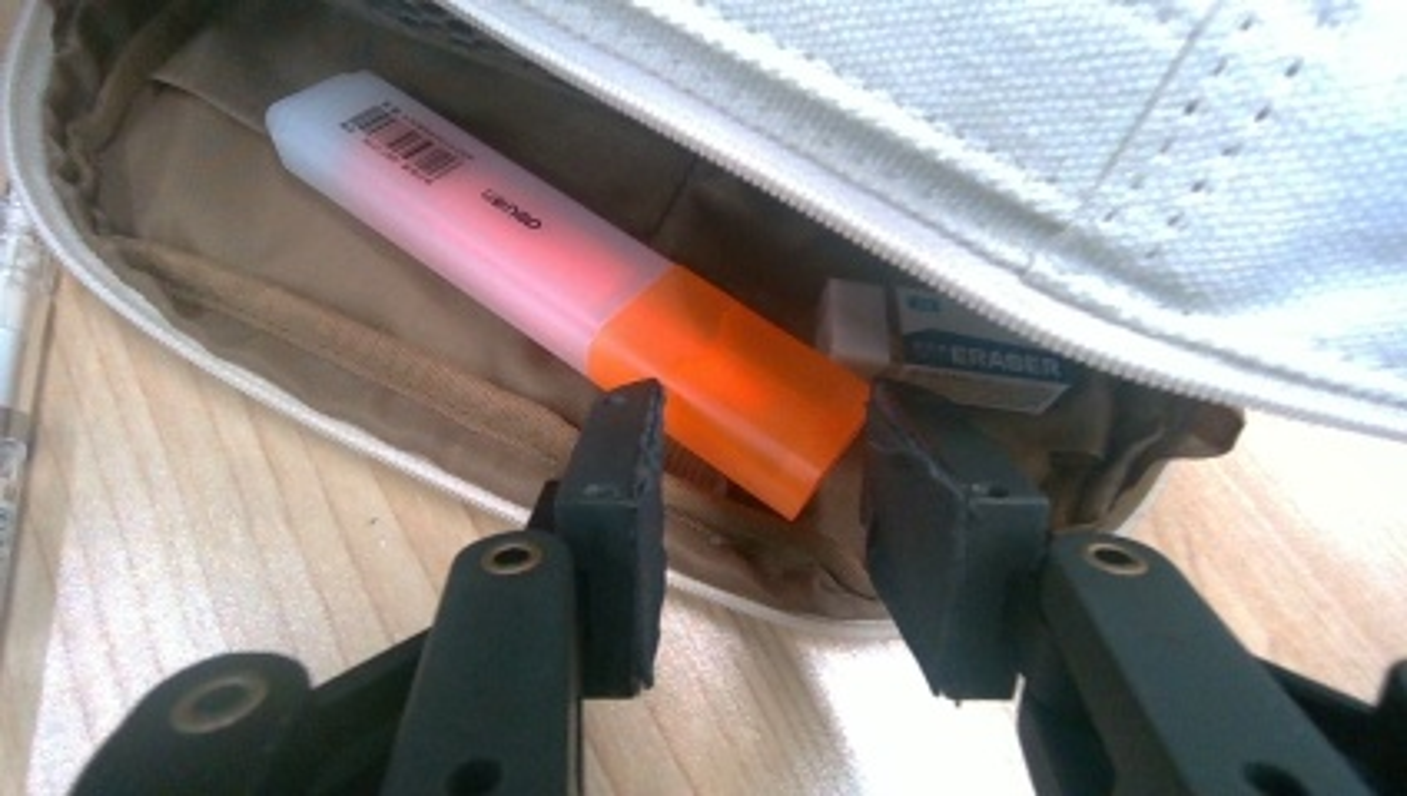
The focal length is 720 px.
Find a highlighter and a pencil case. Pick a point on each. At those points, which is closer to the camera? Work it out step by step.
Highlighter: at (612, 306), depth ≈ 10.7 cm
Pencil case: at (1106, 167), depth ≈ 6.6 cm
Depths: 6.6 < 10.7
Answer: pencil case
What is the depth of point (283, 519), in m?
0.124
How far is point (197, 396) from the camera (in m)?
0.132
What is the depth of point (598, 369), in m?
0.113
